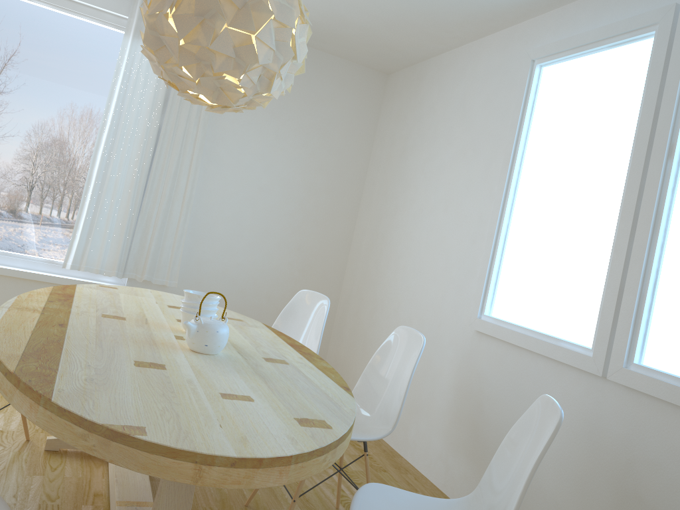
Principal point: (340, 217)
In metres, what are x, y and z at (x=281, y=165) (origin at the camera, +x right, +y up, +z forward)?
(-0.47, 0.42, 4.73)

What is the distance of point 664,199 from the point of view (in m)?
2.31

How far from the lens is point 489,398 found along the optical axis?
3.02m

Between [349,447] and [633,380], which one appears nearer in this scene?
[633,380]

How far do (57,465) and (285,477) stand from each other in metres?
1.74

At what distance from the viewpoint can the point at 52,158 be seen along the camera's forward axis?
13.7 ft

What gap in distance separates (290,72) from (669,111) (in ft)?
4.98

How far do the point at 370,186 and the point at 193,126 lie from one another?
1503 mm

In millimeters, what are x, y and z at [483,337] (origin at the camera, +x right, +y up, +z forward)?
(774, -645, 3164)

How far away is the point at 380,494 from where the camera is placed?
1.82m

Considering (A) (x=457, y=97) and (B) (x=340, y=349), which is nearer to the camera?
(A) (x=457, y=97)

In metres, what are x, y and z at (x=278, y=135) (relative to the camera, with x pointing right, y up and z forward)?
(-0.49, 0.66, 4.71)

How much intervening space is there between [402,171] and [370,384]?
2125 millimetres

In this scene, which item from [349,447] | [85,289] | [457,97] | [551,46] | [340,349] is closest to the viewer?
[85,289]

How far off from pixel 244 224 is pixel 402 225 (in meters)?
1.26

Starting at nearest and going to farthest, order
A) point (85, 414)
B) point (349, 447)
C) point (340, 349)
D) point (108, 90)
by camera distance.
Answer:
1. point (85, 414)
2. point (349, 447)
3. point (108, 90)
4. point (340, 349)

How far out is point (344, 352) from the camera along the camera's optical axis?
4.67 m

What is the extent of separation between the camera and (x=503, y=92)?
348cm

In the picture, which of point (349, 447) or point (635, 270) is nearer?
point (635, 270)

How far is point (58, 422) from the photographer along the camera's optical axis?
4.15 feet

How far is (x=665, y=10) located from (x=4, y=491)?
3.28 meters

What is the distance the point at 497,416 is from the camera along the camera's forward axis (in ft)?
9.63

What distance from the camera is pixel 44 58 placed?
4.14m
